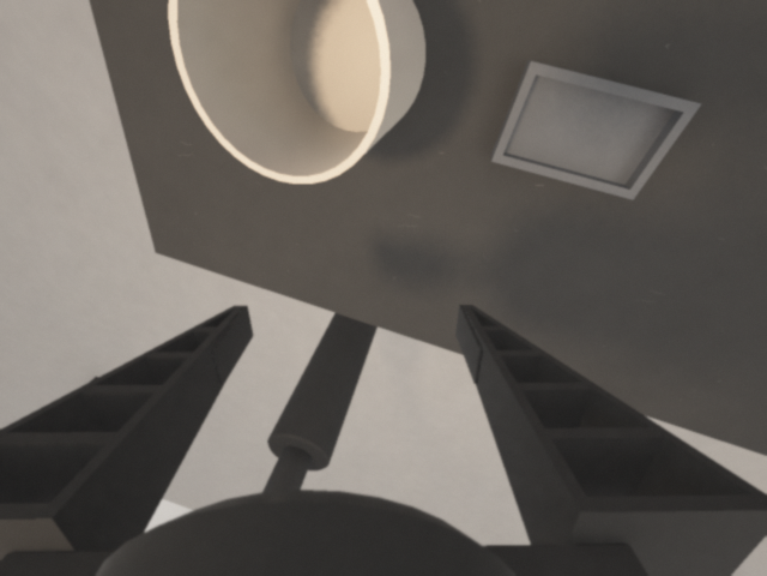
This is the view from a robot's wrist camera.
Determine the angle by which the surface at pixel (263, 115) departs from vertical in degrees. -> 0
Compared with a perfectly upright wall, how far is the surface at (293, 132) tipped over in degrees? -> 0
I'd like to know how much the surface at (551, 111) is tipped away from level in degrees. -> 0
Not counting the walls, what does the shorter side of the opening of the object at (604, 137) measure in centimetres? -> 3.8
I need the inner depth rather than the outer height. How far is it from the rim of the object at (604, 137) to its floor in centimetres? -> 0.8
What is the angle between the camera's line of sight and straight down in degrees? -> 39
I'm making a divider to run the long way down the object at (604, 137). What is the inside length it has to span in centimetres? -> 7.0
